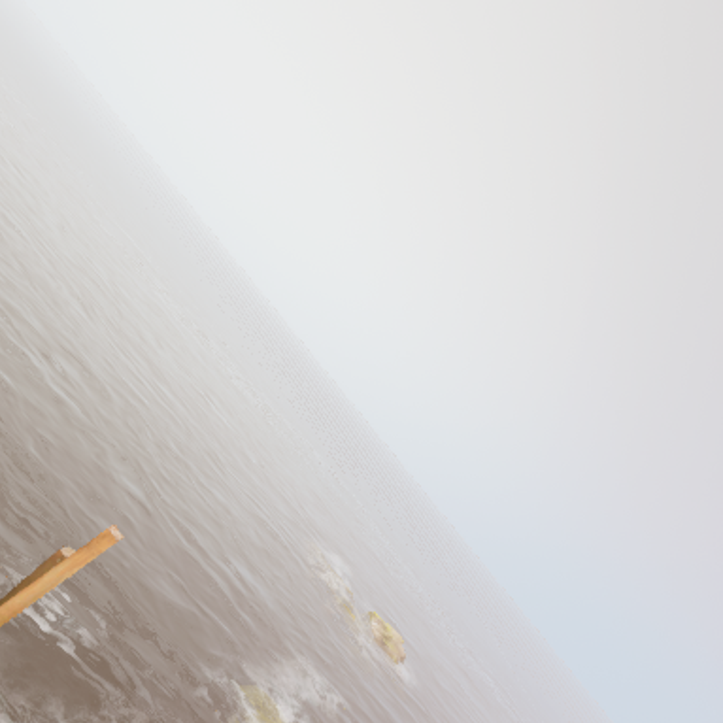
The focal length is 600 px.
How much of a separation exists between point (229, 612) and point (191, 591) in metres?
2.54

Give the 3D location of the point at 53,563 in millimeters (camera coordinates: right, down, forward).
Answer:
(-7326, 4986, 15104)

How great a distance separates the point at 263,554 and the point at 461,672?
41869 millimetres

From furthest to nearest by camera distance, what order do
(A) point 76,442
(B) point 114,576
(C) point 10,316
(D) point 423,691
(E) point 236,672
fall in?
(D) point 423,691 → (C) point 10,316 → (A) point 76,442 → (E) point 236,672 → (B) point 114,576

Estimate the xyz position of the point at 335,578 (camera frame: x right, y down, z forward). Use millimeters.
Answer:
(-2001, 17048, 45661)

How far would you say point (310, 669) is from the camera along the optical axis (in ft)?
101

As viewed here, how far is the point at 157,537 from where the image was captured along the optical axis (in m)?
28.3

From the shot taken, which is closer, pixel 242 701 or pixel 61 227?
pixel 242 701

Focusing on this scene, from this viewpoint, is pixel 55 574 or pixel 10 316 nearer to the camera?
pixel 55 574

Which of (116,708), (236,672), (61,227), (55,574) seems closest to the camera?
(55,574)

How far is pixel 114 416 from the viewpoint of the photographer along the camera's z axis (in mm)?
35883

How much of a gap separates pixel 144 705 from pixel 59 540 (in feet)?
21.8

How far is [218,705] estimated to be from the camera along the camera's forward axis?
21.0 meters

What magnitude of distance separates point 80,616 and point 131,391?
24.2 metres

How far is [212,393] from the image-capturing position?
65.1 meters

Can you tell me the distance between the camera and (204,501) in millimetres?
37545

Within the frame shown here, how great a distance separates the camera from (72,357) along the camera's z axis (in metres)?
37.6

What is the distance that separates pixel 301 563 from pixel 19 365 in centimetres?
2335

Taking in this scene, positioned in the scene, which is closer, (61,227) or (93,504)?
(93,504)

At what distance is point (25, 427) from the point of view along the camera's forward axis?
2635cm

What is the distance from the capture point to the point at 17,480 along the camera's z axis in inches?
897

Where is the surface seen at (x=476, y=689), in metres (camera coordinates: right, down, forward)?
(13.94, 40.23, 67.45)

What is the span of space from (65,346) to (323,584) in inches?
892
